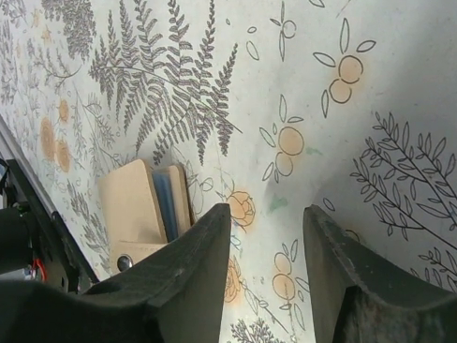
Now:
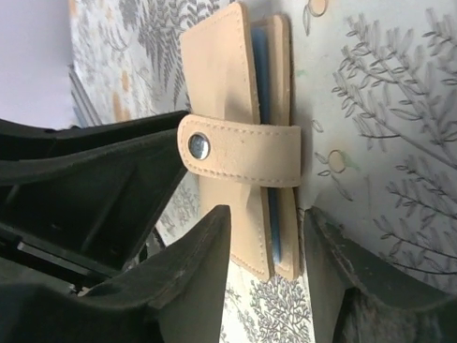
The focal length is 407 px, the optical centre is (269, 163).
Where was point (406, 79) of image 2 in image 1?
[437, 180]
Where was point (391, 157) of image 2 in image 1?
[414, 246]
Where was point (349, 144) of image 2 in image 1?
[366, 227]
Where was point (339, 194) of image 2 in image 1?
hidden
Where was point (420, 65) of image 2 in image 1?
[453, 170]
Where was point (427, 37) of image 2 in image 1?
out of view
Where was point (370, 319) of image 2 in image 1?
on the gripper
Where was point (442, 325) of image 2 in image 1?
on the gripper
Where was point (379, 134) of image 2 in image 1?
[402, 224]
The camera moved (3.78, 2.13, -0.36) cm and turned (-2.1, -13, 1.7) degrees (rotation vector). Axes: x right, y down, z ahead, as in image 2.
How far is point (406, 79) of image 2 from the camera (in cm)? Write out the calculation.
Match in image 1: (437, 180)
Lens distortion: small
Corrected for the turn = (437, 180) rotated by (2.1, 13, -1.7) degrees = (559, 159)
Parallax in x = 559 − 406 = 153 px
Pixels from centre = 559 − 269 = 290 px
Depth = (focal length × move right − pixels from centre × move ahead) ÷ parallax = (407 × 3.78 − 290 × (-0.36)) ÷ 153 = (1538.46 − (-104.4)) ÷ 153 = 1642.86 ÷ 153 = 10.7 cm
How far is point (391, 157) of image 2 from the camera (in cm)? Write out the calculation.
Match in image 1: (414, 246)
Lens distortion: small
Corrected for the turn = (414, 246) rotated by (2.1, 13, -1.7) degrees = (530, 233)
Parallax in x = 530 − 391 = 139 px
Pixels from centre = 530 − 269 = 261 px
Depth = (focal length × move right − pixels from centre × move ahead) ÷ parallax = (407 × 3.78 − 261 × (-0.36)) ÷ 139 = (1538.46 − (-93.96)) ÷ 139 = 1632.42 ÷ 139 = 11.7 cm
